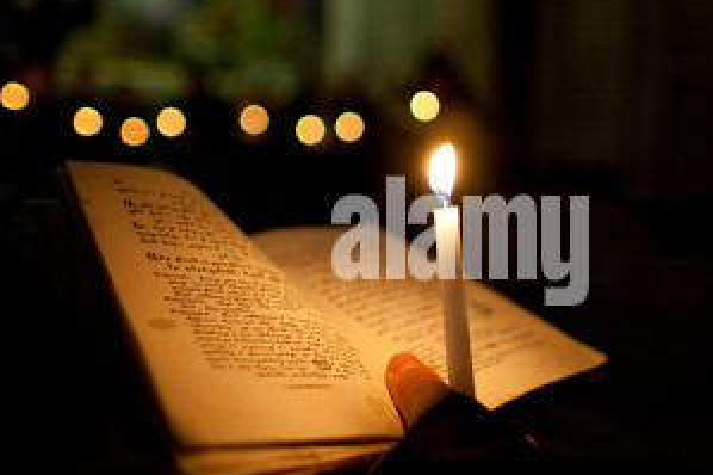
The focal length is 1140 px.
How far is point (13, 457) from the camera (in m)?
0.618
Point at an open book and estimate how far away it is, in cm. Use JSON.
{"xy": [282, 335], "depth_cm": 54.7}
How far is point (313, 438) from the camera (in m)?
0.484
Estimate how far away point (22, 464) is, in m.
0.613
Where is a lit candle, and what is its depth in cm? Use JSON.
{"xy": [451, 273], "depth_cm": 52.7}
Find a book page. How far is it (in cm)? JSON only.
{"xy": [420, 321], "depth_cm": 65.4}
